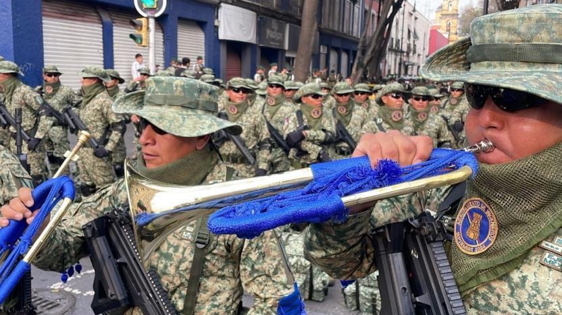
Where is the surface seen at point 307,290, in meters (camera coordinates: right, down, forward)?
(0.26, 1.34, 5.02)

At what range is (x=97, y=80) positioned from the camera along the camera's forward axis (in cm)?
813

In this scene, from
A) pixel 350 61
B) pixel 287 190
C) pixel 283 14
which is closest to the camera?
pixel 287 190

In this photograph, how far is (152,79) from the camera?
265cm

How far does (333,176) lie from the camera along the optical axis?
1324 mm

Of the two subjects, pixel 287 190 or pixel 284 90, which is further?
pixel 284 90

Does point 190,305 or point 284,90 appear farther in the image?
point 284,90

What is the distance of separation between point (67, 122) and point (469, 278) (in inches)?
310

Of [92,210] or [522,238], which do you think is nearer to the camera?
[522,238]

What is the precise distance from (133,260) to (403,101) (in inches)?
305

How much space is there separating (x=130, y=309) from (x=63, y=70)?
13833mm

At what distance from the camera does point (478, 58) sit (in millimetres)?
1512

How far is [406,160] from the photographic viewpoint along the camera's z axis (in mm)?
1402

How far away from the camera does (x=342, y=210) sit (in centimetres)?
127

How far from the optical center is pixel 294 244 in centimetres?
520

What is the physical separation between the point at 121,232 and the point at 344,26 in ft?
135

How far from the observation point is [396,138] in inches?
56.0

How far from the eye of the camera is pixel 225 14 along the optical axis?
22246 mm

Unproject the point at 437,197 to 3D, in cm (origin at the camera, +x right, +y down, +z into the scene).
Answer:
(63, 16, 201)

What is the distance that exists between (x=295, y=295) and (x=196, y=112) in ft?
3.46

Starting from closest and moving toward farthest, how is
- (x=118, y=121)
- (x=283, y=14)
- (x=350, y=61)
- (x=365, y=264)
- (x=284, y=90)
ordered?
(x=365, y=264)
(x=118, y=121)
(x=284, y=90)
(x=283, y=14)
(x=350, y=61)

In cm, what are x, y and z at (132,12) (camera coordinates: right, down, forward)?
(-506, -496, 1707)

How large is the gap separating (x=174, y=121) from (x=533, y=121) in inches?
63.2
